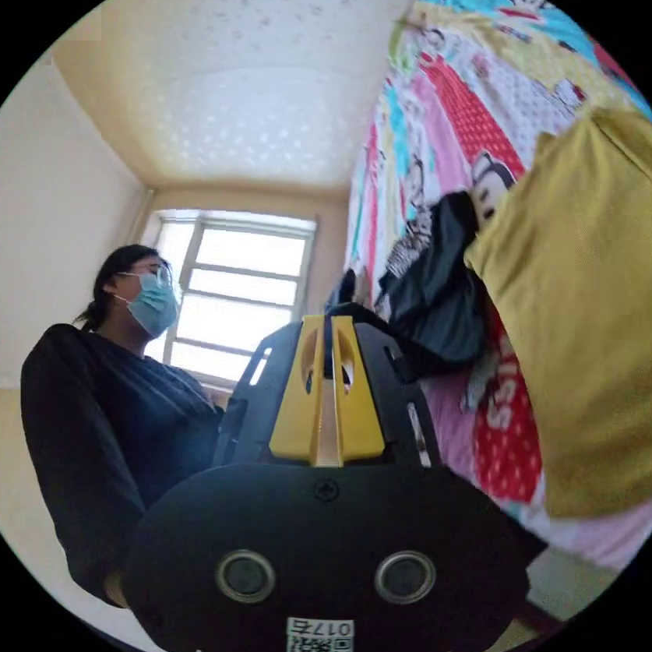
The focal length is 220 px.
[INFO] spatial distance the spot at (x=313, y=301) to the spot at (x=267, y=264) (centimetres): 63
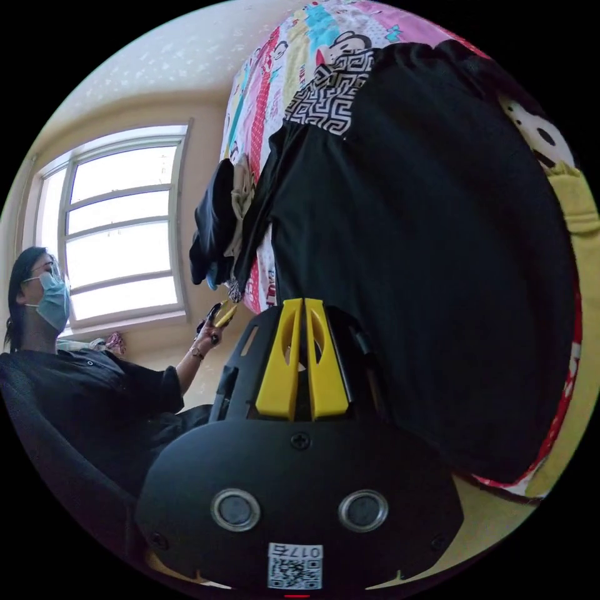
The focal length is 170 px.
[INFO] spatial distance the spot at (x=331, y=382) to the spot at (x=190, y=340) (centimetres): 192
